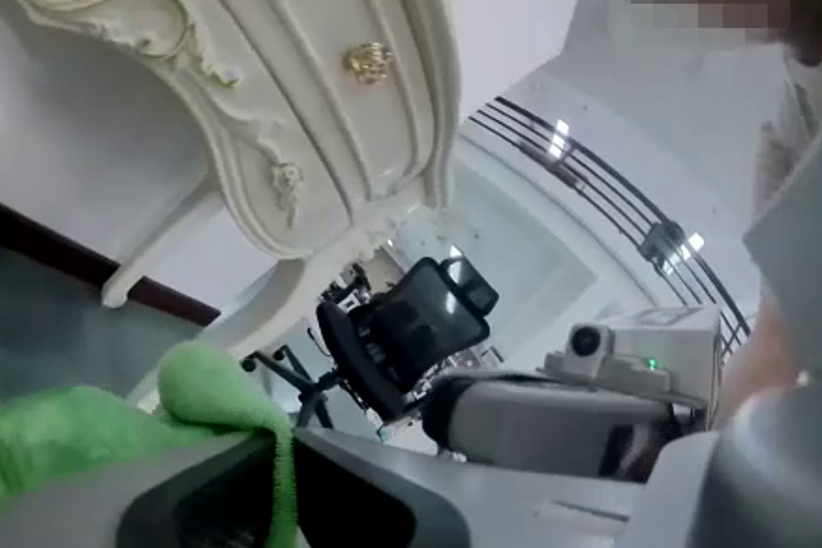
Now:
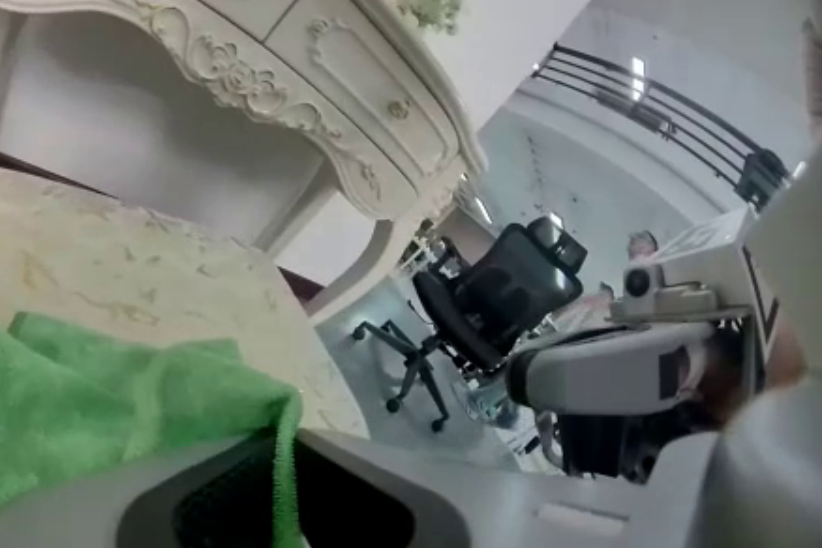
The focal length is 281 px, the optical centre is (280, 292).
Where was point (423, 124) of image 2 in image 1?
[393, 109]
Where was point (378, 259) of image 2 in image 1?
[276, 311]
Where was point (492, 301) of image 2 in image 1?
[396, 336]
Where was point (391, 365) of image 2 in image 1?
[284, 398]
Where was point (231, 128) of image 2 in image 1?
[102, 83]
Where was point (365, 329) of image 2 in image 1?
[256, 359]
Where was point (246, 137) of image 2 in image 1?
[122, 101]
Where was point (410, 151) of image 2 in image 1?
[360, 149]
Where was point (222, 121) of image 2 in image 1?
[90, 70]
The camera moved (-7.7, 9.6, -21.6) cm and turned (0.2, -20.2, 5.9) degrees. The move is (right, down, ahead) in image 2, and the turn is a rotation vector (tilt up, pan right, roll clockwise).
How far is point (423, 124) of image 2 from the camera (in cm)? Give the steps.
Match in image 1: (393, 109)
Lens distortion: too large to triangulate
Estimated depth ≈ 39.1 cm
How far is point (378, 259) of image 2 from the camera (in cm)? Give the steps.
Match in image 1: (276, 311)
Lens distortion: small
Corrected for the turn = (276, 311) rotated by (-0.2, 20.2, -5.9) degrees = (381, 308)
Disparity in y = 308 - 259 = 49 px
Pixels from centre = 308 - 292 = 16 px
Depth = (focal length * move down - pixels from centre * move ahead) / disparity = (281 * 9.6 - 16 * (-21.6)) / 49 = (2697.6 - (-345.6)) / 49 = 3043.2 / 49 = 62.1 cm
